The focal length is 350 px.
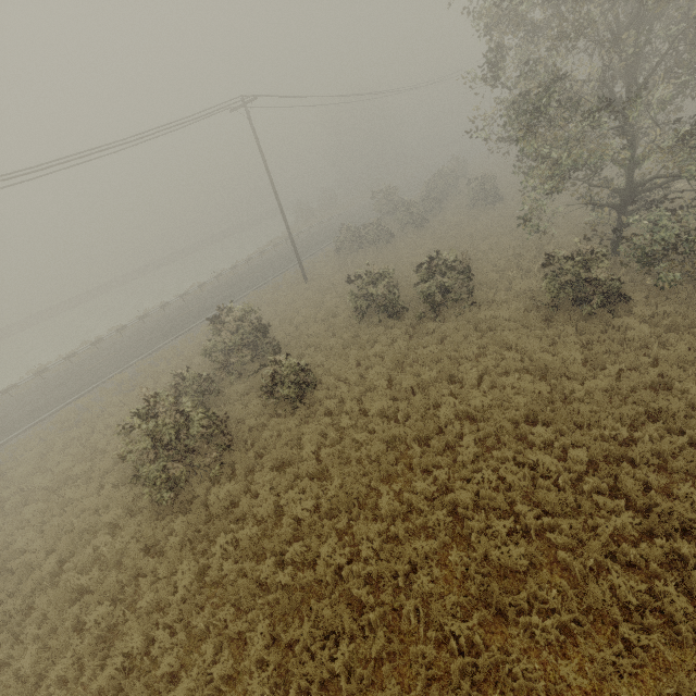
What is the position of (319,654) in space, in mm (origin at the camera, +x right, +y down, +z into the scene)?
(-553, 5879, 6684)

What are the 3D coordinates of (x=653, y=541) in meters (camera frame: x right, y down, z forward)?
(6.14, 3.88, 7.00)

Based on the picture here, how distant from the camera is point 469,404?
11617mm

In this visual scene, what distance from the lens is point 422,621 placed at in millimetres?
6863

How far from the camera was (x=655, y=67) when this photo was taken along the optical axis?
455 inches

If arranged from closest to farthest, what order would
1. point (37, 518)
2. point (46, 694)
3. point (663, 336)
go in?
point (46, 694), point (663, 336), point (37, 518)

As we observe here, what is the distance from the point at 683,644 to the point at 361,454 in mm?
7367

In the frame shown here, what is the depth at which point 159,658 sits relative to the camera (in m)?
7.66

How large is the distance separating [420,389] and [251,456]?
6369 mm

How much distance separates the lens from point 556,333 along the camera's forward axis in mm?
12938

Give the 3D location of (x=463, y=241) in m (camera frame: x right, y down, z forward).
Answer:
(7.91, -7.25, 23.78)

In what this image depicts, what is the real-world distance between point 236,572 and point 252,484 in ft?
9.43

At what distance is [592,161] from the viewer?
1156cm

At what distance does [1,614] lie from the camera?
9336 millimetres

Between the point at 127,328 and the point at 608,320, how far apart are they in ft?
113

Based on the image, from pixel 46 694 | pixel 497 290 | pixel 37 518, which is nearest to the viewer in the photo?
pixel 46 694

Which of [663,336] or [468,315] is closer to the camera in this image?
[663,336]

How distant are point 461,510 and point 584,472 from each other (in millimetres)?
3164

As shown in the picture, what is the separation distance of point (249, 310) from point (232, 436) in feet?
19.4

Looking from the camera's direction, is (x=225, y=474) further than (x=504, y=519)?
Yes

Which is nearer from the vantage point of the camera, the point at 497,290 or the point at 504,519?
the point at 504,519

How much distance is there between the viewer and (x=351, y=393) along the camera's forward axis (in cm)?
1328
